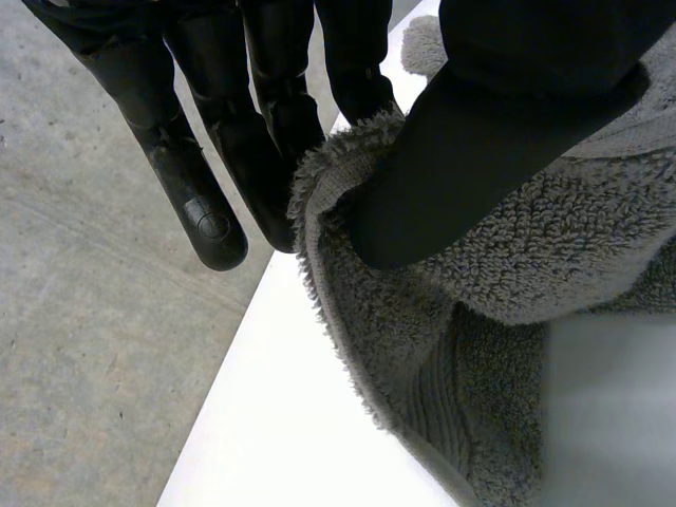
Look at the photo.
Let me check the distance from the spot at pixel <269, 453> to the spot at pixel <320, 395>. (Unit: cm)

I get 8.2 cm.

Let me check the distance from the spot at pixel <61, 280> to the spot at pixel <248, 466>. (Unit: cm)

I get 37.1 cm.

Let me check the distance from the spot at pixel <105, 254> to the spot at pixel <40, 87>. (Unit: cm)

I get 25.8 cm.

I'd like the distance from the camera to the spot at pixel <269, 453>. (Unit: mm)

Looks like 394 mm.

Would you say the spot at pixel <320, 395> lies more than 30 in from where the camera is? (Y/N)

N

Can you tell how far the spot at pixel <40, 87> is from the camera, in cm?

59.3 cm, roughly.

